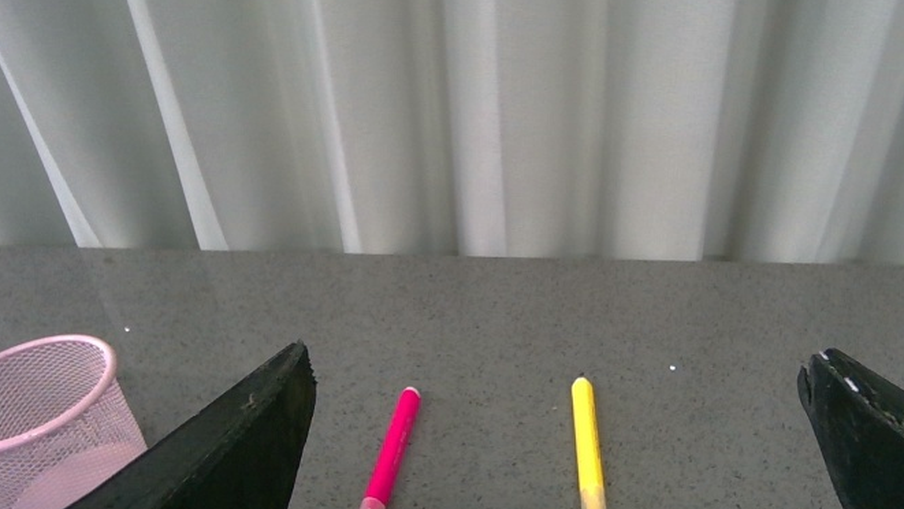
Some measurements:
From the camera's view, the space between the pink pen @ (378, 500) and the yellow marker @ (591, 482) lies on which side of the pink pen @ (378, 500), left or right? right
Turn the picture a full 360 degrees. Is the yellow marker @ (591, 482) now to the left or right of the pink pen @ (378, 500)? right
